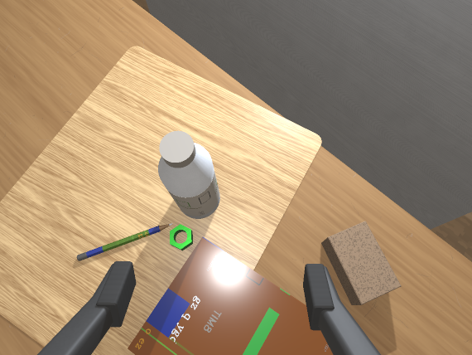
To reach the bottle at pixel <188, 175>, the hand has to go left.
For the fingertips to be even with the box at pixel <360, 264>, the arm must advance 19.1 cm.
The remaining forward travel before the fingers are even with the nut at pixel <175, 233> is 23.7 cm.
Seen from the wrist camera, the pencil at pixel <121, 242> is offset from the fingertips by 13.7 cm left.
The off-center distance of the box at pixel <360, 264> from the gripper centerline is 13.4 cm right.
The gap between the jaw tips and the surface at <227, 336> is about 29.0 cm.
